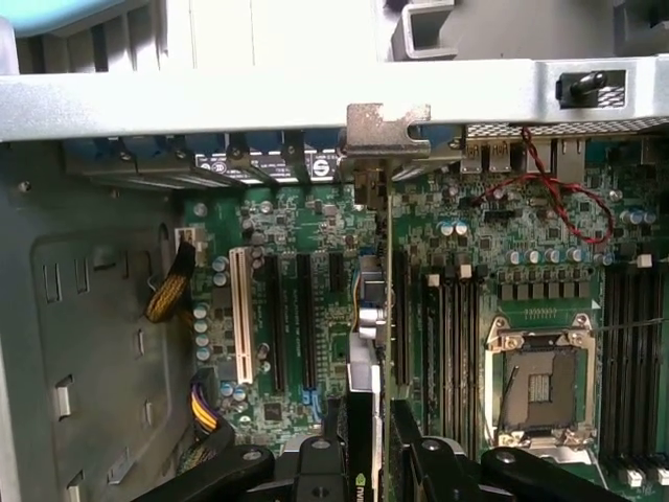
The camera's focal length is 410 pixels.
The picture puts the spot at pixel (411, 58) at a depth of 23.3 centimetres.
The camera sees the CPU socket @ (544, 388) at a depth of 27.9 centimetres.
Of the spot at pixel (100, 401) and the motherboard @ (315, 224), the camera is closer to the spot at pixel (100, 401).
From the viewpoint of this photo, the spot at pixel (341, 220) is 26.5 centimetres away.
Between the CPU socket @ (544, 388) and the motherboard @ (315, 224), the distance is 19.2 centimetres.
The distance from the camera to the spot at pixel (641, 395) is 28.1 centimetres.
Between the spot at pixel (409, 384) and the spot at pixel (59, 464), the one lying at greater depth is the spot at pixel (409, 384).
